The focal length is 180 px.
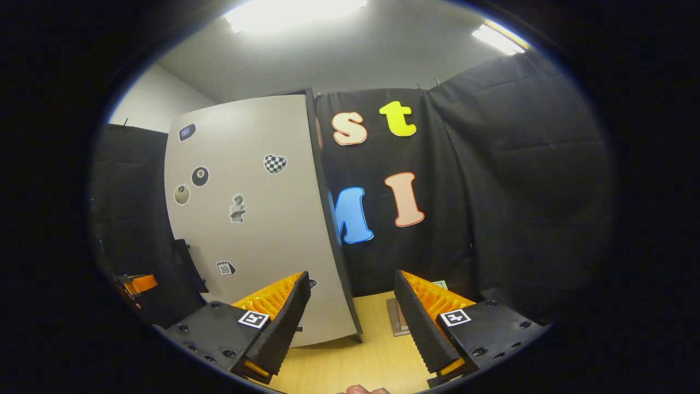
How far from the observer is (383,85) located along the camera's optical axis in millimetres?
959

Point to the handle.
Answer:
(191,268)

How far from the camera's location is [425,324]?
6.5 centimetres

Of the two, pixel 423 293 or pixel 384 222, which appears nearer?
pixel 423 293

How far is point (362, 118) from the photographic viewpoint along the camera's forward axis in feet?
2.959

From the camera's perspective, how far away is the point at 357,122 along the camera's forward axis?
898 millimetres

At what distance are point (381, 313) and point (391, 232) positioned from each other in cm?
46.4

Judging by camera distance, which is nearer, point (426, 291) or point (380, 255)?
point (426, 291)

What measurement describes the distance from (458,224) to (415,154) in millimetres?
496

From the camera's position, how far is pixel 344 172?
909 millimetres

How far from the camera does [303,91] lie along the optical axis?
14.85 inches

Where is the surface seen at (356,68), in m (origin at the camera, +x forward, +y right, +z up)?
(0.926, 0.044, 1.099)

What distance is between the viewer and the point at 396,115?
2.940ft

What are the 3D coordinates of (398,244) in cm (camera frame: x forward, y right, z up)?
(87.2, 25.0, -25.7)

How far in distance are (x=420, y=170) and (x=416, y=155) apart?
100mm

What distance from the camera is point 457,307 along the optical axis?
72 mm

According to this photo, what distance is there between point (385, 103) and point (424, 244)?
3.168 ft

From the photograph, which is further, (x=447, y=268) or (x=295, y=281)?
(x=447, y=268)
